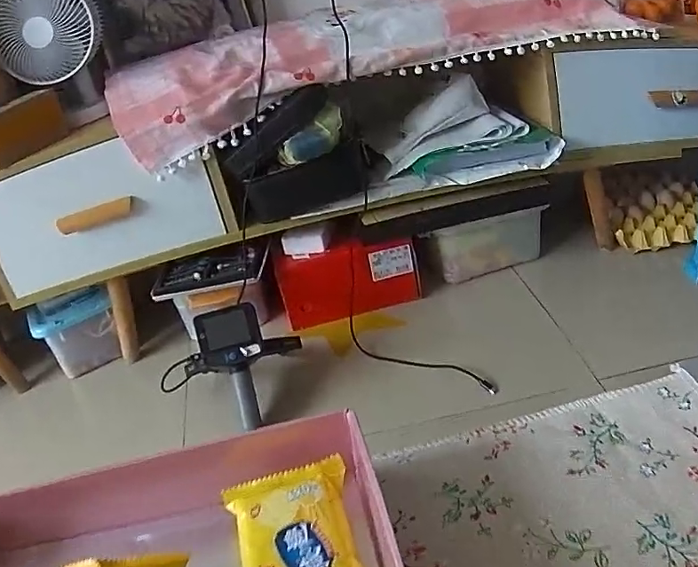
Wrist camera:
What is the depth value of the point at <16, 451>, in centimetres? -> approx. 94.8 centimetres
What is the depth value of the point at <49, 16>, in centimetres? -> approx. 89.6 centimetres
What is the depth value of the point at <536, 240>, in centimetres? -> approx. 114.6 centimetres
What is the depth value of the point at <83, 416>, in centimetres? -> approx. 100.1 centimetres
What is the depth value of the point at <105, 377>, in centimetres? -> approx. 108.4 centimetres
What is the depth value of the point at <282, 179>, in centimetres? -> approx. 96.2 centimetres
